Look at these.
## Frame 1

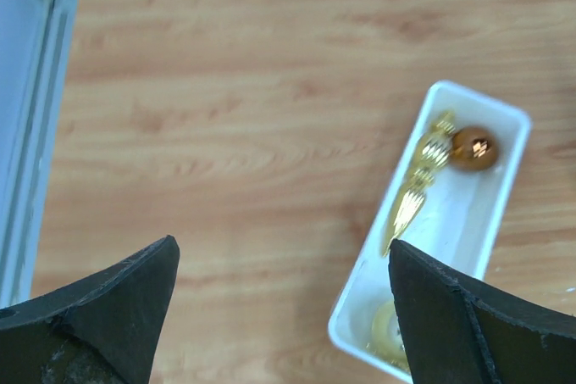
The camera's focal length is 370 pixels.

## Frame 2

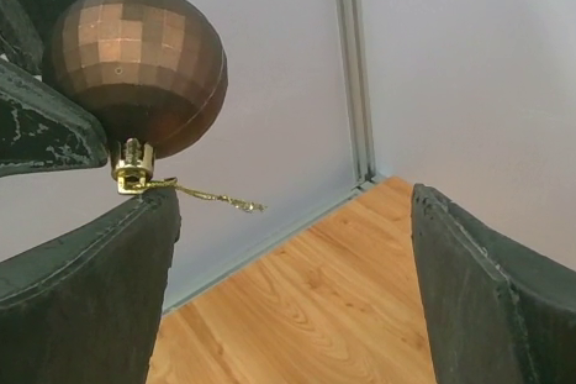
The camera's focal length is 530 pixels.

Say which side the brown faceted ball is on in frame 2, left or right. Left.
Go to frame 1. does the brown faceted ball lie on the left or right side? Right.
